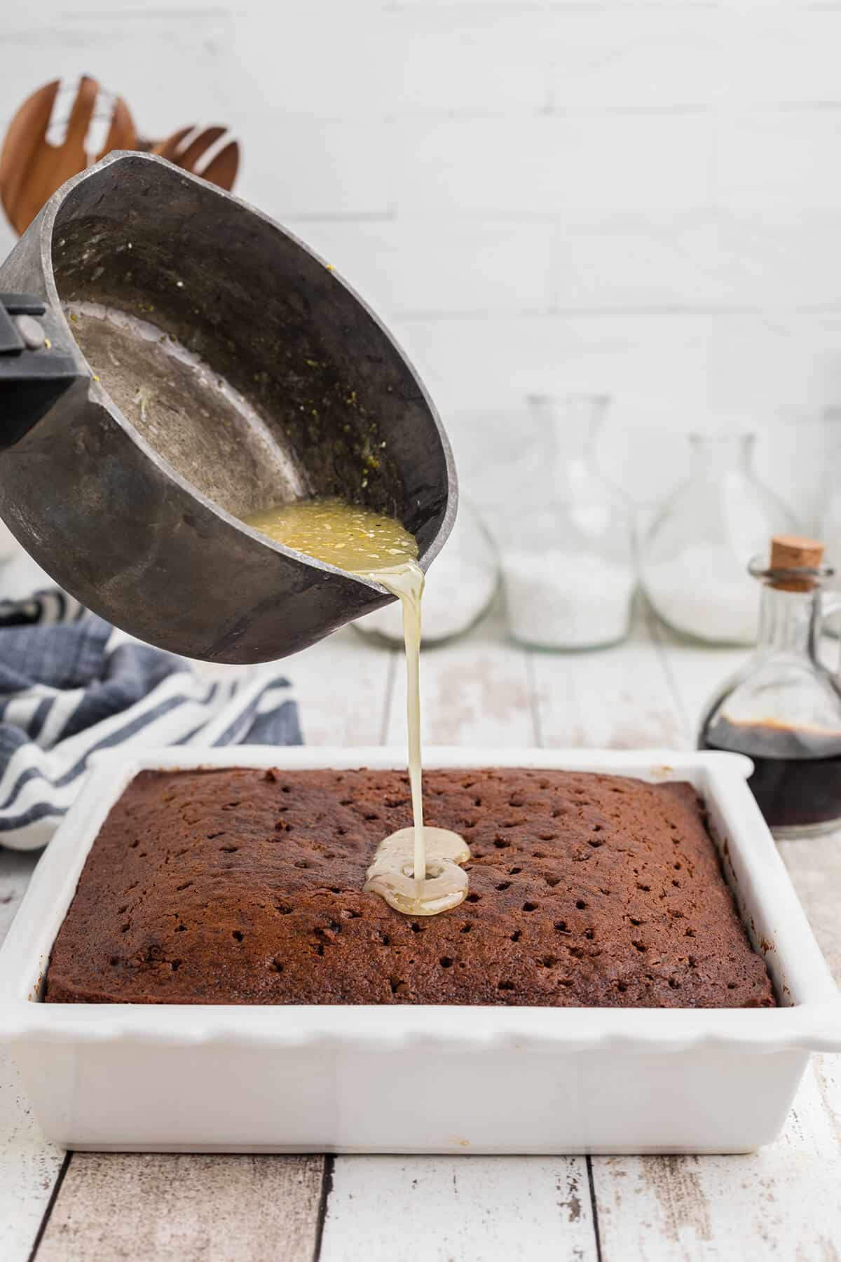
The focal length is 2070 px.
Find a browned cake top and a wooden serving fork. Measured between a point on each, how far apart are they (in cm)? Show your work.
Browned cake top: at (339, 940), depth: about 88.6 cm
Wooden serving fork: at (195, 151), depth: about 134.1 cm
Offset in the image plane: about 45.7 cm
Depth offset = 134.1 - 88.6 = 45.5 cm
Total distance = sqrt(offset in the image plane^2 + depth offset^2) = sqrt(45.7^2 + 45.5^2) = 64.5 cm
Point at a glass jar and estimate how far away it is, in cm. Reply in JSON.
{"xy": [568, 539], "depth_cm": 144.3}
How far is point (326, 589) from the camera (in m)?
0.828
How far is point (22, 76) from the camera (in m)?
1.458
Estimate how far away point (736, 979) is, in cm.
88.2
